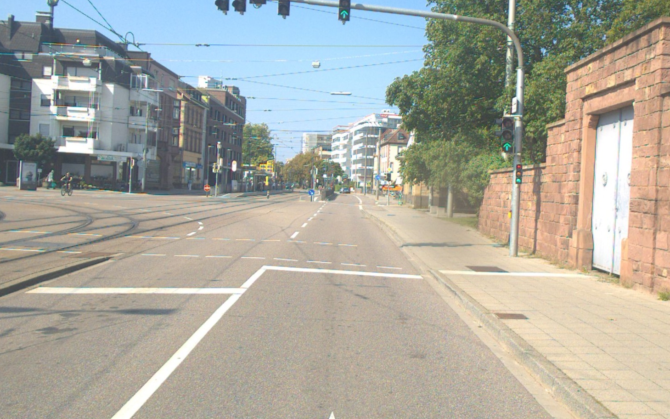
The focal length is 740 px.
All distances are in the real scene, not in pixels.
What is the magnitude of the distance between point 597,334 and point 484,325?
153 cm

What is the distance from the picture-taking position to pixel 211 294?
10154 mm

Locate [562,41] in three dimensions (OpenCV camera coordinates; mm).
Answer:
(8946, -6299, 28644)

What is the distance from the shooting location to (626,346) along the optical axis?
6781 millimetres

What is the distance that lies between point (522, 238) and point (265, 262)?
7970 mm

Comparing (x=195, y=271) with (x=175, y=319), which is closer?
(x=175, y=319)

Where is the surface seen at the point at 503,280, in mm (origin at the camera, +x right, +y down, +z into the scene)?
(2760, 1097, 12045)

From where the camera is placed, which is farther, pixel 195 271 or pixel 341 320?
pixel 195 271

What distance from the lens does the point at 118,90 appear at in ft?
246

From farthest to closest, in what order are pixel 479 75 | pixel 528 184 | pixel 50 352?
pixel 479 75 > pixel 528 184 > pixel 50 352

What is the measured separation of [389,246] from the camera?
19899 millimetres

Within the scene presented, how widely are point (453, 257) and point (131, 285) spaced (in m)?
8.36

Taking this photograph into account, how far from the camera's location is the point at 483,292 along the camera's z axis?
10446 millimetres

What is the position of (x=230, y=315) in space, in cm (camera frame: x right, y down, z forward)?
(-118, 115, 853)

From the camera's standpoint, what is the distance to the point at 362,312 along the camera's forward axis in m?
9.09

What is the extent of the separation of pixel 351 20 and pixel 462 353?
37.3 feet

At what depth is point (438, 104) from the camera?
32944 millimetres

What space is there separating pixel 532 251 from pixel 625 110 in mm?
5842

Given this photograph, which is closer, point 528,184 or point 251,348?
point 251,348

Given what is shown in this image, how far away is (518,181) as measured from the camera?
17058mm

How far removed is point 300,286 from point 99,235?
1044 cm

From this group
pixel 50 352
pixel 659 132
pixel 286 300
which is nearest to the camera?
pixel 50 352

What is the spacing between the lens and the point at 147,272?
1243cm
